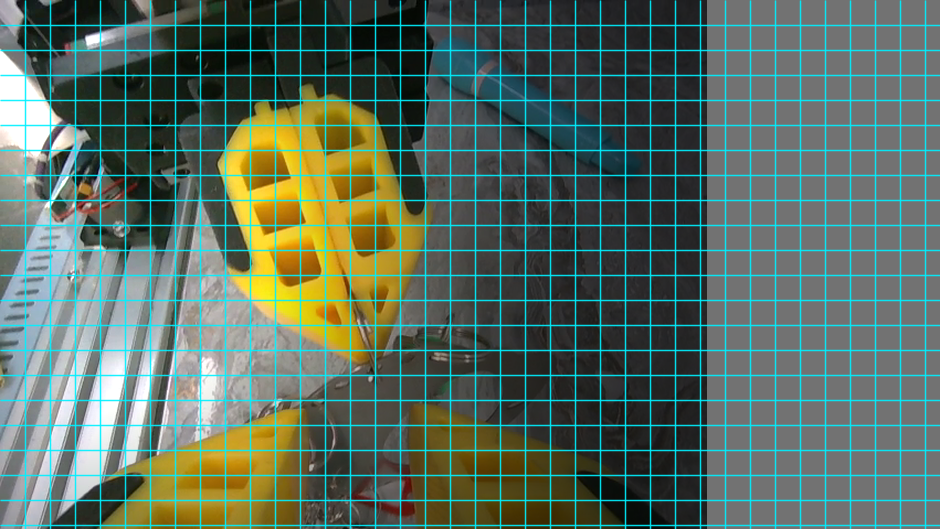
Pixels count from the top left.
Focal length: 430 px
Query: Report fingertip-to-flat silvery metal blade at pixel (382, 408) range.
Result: about 2.4cm
